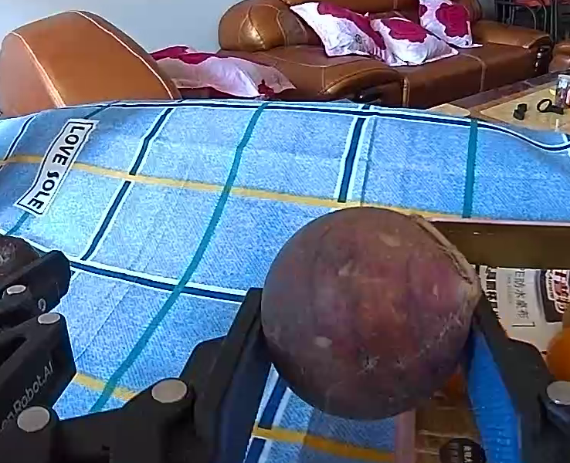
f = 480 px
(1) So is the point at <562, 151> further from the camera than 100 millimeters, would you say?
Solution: Yep.
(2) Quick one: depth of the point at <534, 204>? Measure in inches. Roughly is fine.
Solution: Estimated at 10 inches.
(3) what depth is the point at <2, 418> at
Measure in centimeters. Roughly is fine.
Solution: The camera is 8 centimeters from the point at <2, 418>.
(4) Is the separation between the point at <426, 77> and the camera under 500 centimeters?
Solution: Yep.
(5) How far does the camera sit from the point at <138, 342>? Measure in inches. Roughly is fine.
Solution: 9 inches, roughly.
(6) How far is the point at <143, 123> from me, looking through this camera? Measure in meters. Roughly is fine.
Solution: About 0.37 meters.
